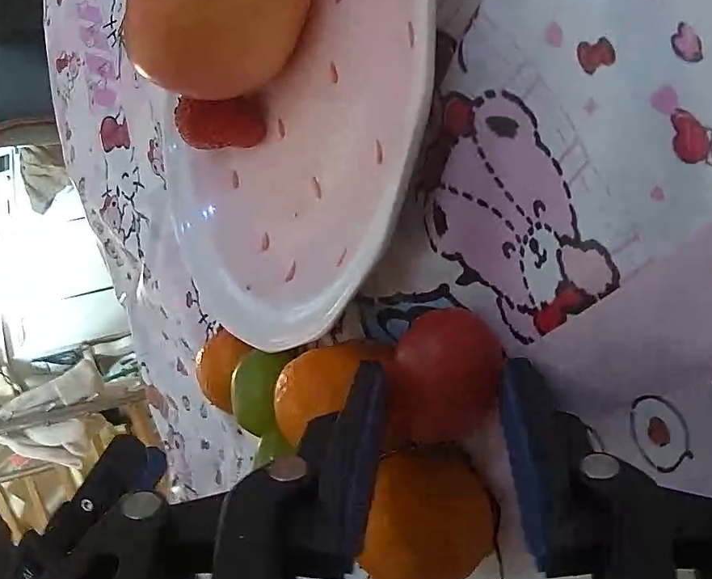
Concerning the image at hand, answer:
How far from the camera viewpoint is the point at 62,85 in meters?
0.428

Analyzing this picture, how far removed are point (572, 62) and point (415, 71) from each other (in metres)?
0.036

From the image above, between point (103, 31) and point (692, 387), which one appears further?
point (103, 31)

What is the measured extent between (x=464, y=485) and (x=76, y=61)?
1.608 feet

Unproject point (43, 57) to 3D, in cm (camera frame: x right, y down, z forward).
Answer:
(-44.6, -29.5, 53.1)

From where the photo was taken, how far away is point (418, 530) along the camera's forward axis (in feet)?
0.397

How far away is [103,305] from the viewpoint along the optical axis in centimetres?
240.1

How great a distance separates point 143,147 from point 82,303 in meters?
2.409

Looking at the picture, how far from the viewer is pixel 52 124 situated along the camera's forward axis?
53.5cm

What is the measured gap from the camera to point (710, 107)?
6.4 cm

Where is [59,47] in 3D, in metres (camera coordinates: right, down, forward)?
(-0.329, -0.241, 0.416)

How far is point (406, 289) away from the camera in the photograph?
0.143m

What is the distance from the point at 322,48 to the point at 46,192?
0.934 meters

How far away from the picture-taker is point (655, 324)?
8.4 centimetres

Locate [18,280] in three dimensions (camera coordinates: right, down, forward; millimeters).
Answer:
(-1804, -6, 2194)

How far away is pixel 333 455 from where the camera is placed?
0.089 metres

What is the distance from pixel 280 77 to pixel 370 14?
0.200 feet

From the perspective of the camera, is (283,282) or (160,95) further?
(160,95)

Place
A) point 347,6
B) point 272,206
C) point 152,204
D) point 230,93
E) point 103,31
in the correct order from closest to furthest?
point 347,6 < point 230,93 < point 272,206 < point 152,204 < point 103,31

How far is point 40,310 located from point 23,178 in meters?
1.703

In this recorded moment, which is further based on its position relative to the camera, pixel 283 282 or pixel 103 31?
pixel 103 31

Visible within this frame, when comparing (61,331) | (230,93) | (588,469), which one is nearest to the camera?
(588,469)

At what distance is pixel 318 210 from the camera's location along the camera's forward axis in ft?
0.615
